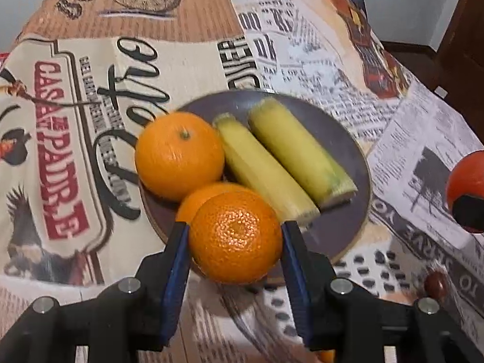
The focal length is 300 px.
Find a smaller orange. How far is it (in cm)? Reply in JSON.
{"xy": [235, 236], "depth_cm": 10.1}
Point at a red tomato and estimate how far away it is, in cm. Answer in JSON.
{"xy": [483, 175], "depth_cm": 12.2}
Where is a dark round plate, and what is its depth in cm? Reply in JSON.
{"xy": [333, 231], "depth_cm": 21.3}
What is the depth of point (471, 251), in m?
0.22
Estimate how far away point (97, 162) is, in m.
0.24
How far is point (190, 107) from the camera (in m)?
0.28
